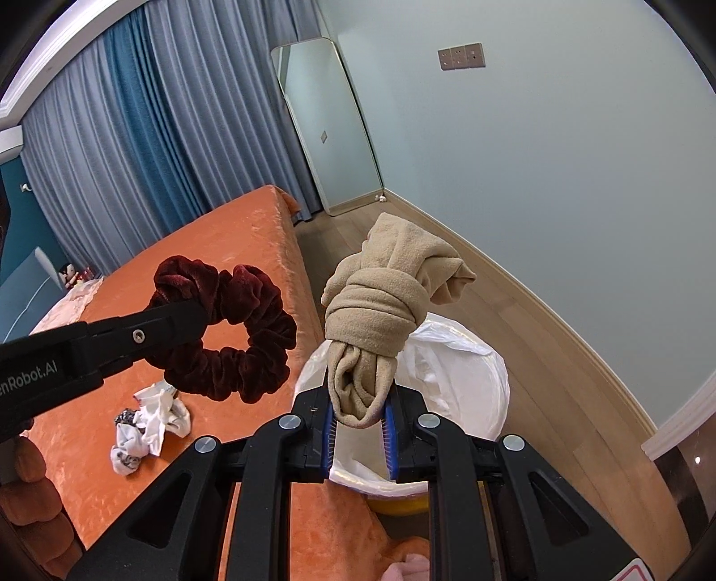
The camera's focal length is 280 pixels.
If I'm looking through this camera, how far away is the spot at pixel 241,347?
47.5 cm
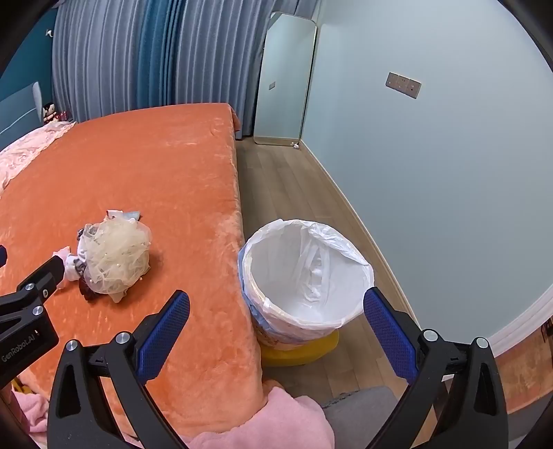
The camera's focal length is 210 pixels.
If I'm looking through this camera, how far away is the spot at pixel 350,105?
123.4 cm
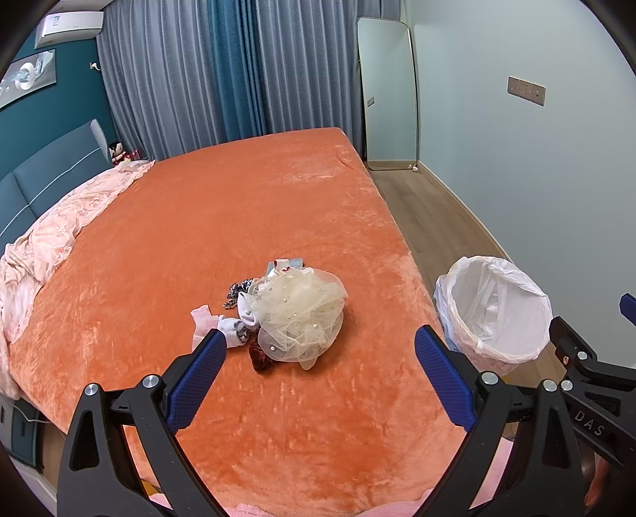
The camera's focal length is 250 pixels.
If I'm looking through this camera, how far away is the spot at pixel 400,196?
166.5 cm
